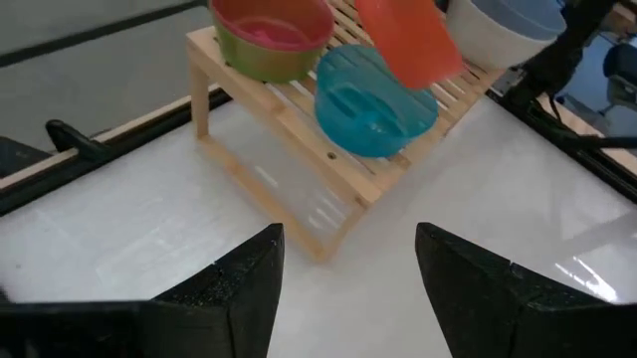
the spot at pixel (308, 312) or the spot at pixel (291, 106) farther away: the spot at pixel (308, 312)
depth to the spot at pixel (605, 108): 107.5 in
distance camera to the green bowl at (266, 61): 11.6 in
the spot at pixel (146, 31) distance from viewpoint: 73.3 in
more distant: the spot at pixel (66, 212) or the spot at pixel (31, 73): the spot at pixel (31, 73)
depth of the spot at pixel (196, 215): 16.0 in
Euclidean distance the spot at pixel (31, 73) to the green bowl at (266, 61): 72.2 in
